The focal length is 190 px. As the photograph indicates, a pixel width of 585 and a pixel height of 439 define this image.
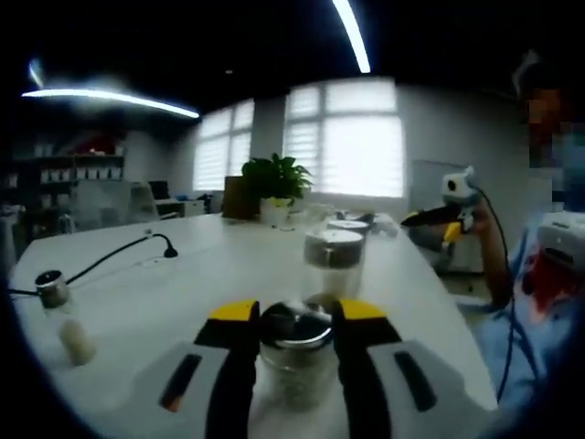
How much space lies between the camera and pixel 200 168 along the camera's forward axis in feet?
12.332

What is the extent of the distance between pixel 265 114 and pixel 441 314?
132.96 inches

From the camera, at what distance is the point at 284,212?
0.930 metres

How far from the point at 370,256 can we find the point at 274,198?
1.867ft

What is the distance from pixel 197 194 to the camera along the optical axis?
3.847 metres

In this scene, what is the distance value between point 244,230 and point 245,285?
0.492 m

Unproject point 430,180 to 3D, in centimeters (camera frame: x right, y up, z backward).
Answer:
(148.0, 40.2, -171.1)

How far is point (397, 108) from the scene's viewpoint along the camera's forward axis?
80.40 inches

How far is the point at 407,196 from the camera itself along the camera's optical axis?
2144mm

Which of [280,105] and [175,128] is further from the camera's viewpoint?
[175,128]

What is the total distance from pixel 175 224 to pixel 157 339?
0.816m

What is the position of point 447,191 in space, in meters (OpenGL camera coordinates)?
(0.322, 0.054, -0.314)

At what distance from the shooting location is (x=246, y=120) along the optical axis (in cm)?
312.7

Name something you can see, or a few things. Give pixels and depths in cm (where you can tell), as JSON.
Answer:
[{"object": "small glass seasoning bottle", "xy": [295, 352]}, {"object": "white table", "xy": [183, 302], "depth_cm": 22.7}]

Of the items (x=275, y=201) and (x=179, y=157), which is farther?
(x=179, y=157)

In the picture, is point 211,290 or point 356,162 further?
point 356,162

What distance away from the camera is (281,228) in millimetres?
879

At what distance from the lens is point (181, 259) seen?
39.0cm
